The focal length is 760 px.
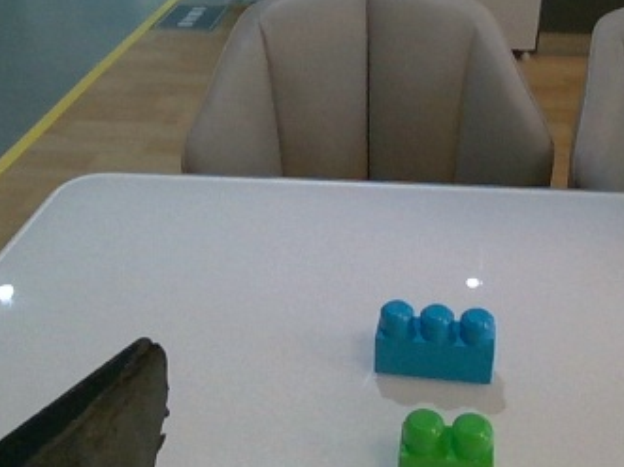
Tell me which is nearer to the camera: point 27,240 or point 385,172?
point 27,240

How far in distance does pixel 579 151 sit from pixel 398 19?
0.983 feet

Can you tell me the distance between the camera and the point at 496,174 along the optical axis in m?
0.983

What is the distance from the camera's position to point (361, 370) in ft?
2.042

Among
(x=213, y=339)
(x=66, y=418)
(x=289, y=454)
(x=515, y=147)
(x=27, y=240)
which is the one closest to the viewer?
(x=66, y=418)

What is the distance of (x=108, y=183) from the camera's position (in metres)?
0.930

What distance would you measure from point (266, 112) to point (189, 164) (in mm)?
126

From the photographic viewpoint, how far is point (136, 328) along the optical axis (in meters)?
0.690

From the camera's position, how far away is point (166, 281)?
75.1cm

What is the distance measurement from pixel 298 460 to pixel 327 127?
582 millimetres

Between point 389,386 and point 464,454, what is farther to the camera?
point 389,386

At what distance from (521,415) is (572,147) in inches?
18.71

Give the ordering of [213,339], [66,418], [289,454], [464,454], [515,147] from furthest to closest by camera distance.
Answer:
[515,147], [213,339], [289,454], [464,454], [66,418]

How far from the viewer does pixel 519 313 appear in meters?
0.677

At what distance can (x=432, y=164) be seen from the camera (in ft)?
3.394

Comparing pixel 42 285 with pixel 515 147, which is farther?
pixel 515 147

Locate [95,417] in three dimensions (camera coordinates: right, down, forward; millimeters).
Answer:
(-23, 20, 85)

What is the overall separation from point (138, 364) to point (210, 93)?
3.076ft

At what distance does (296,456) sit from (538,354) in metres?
0.224

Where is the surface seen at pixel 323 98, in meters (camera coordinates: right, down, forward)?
(0.017, -0.184, 1.026)

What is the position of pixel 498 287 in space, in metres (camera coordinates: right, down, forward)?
(0.181, 0.052, 0.717)

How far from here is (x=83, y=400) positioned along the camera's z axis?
0.286ft

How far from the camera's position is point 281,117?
3.385 feet
